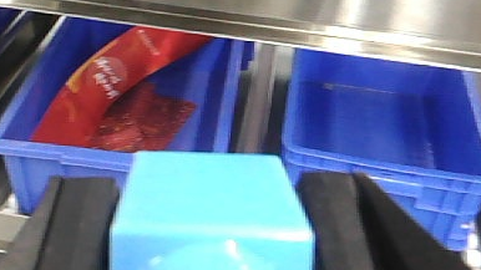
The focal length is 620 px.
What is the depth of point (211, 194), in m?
0.099
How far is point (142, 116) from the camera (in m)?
1.198
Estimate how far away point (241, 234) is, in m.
0.091
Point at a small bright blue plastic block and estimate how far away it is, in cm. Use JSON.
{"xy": [213, 242], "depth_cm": 9.1}
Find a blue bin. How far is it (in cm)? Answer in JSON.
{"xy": [202, 79], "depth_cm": 132.9}
